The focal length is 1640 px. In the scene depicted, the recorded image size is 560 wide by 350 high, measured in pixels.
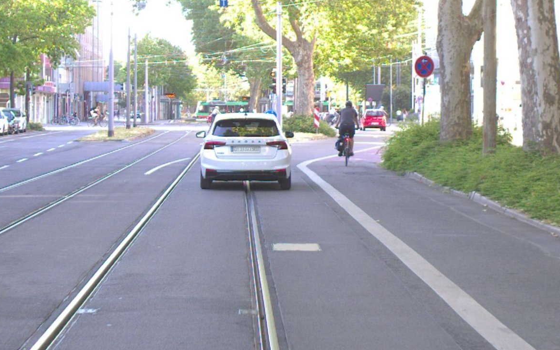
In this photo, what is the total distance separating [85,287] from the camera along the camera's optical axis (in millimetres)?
13657

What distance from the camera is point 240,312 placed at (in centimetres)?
1215

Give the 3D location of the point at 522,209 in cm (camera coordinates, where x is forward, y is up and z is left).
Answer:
(2398, -49, -353)

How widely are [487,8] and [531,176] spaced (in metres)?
13.6

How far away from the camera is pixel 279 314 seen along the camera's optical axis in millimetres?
12333

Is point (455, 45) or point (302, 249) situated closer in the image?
point (302, 249)

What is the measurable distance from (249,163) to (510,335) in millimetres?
18793

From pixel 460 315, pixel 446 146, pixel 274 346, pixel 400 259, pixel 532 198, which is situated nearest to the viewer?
pixel 274 346

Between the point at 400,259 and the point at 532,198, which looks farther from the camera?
the point at 532,198

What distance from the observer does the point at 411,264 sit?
52.4 ft

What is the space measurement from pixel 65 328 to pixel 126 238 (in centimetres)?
735

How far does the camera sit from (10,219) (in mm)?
21623

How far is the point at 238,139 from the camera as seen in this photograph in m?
29.9

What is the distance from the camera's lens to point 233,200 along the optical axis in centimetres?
2639

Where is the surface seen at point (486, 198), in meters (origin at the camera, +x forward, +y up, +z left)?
(27.35, -0.38, -3.42)

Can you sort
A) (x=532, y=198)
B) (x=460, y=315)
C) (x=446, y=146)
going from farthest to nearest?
(x=446, y=146) > (x=532, y=198) > (x=460, y=315)

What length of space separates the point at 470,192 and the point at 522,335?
723 inches

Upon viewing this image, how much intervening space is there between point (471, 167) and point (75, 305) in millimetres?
19501

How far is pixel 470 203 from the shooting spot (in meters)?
26.3

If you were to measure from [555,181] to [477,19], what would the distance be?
15257 millimetres

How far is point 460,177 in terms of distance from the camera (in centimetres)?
3164

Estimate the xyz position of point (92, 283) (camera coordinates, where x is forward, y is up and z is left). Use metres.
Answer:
(13.97, -0.91, 1.59)
